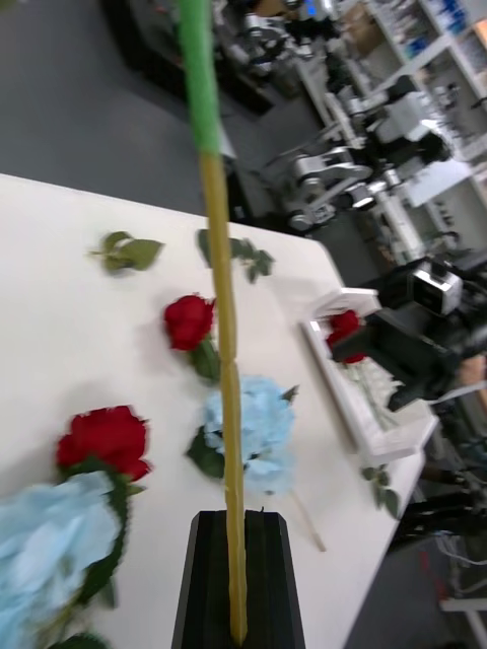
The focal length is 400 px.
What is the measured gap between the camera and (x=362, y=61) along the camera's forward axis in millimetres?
6029

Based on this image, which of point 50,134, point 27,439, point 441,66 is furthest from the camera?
point 441,66

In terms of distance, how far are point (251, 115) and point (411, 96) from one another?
210.2 cm

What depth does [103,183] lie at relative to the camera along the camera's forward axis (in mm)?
1778

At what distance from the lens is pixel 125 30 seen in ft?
7.716

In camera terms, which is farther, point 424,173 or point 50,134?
point 424,173

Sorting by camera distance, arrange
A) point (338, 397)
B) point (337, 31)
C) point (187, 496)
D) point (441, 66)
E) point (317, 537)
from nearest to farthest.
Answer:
point (187, 496) < point (317, 537) < point (338, 397) < point (337, 31) < point (441, 66)

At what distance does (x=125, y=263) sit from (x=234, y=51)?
392.6 cm

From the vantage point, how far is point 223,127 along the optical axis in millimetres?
3147

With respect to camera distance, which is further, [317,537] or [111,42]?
[111,42]

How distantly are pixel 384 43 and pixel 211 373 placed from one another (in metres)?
7.112

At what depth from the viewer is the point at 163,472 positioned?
453 mm

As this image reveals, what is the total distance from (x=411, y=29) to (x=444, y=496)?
21.879 ft

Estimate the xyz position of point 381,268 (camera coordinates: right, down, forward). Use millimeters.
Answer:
(1783, -719, 5044)

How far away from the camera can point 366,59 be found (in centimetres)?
600.1

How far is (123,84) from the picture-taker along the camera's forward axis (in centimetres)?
225.7

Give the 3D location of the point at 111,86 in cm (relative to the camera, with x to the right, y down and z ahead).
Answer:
(-71.0, -130.1, 214.8)

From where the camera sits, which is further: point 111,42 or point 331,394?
point 111,42

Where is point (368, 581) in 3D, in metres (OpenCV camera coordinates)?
(0.215, 0.434, 0.664)

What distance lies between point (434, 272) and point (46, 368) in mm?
401

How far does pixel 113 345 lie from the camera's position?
0.476 metres

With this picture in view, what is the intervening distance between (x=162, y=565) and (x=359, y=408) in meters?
0.631

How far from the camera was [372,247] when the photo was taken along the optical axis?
5.108 m
